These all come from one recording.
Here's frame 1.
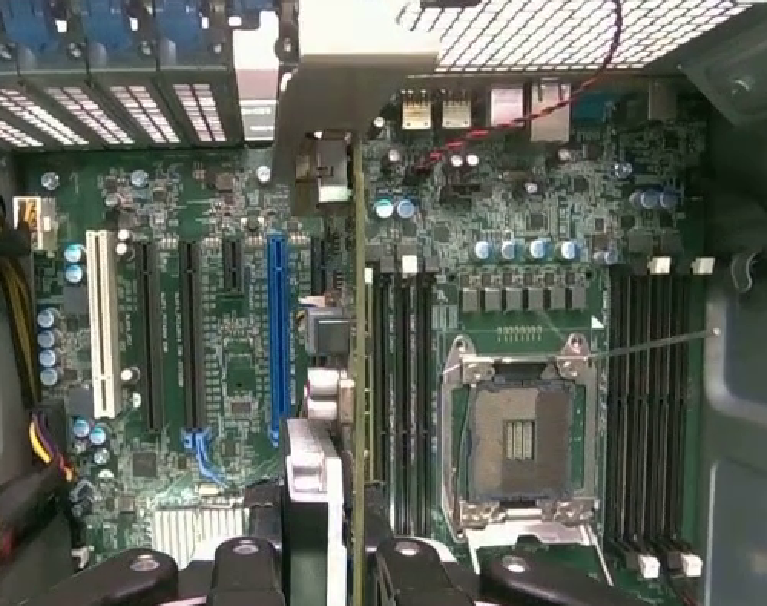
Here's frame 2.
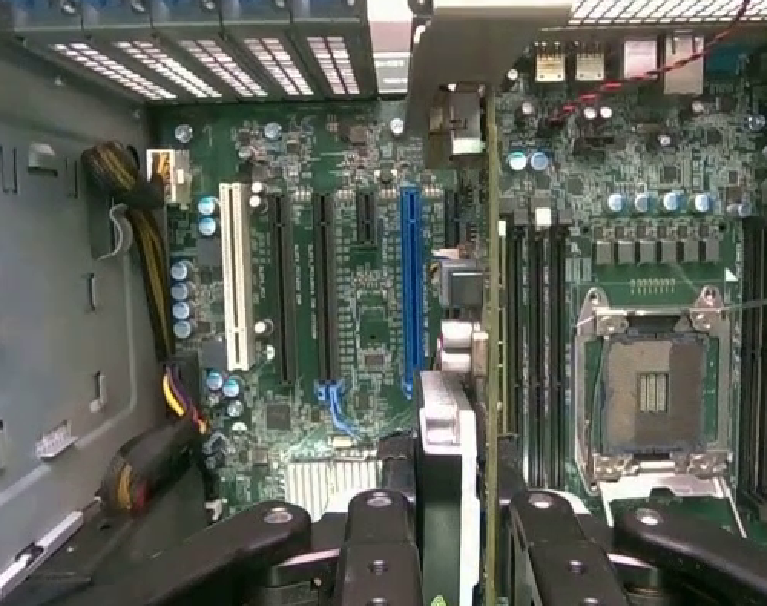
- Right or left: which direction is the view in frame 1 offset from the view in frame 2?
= right
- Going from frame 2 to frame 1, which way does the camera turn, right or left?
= right
